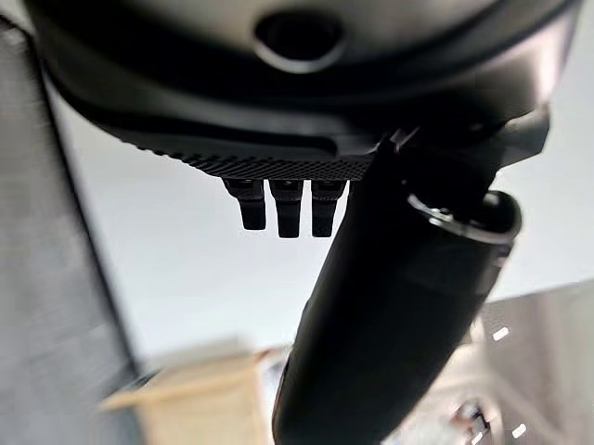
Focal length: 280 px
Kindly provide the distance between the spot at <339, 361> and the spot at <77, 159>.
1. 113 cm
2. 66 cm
1. 113 cm
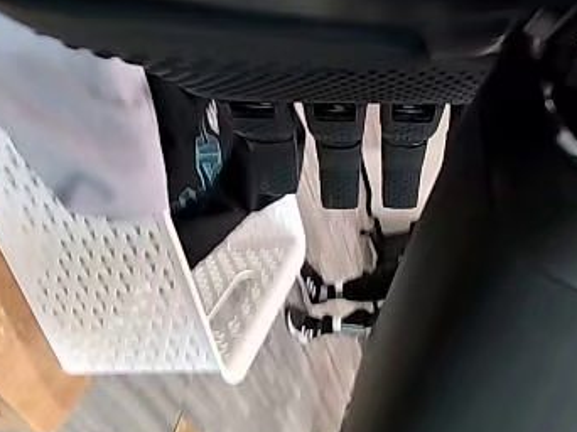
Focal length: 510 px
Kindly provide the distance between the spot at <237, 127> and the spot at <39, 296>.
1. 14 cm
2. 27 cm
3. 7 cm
2. 27 cm
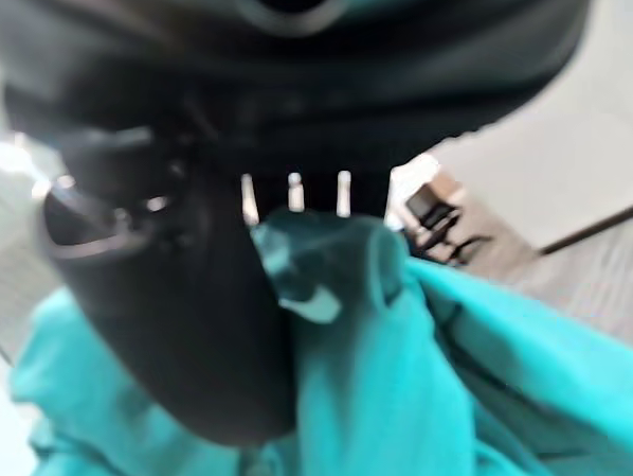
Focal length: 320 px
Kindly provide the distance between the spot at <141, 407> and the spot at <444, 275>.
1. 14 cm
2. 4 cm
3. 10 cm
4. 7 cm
3. 10 cm
